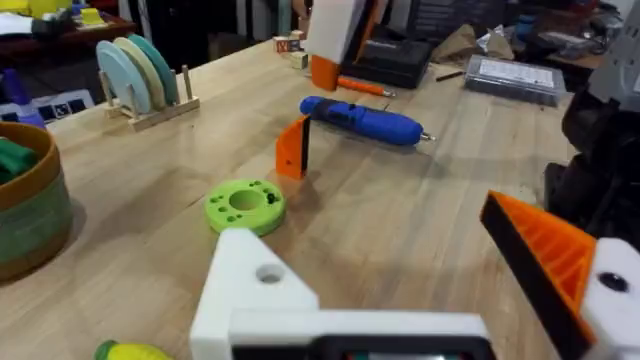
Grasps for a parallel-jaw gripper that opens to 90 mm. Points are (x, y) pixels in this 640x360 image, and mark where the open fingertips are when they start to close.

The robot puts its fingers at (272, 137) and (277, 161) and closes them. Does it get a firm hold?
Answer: No

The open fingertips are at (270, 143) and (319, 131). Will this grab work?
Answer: Yes

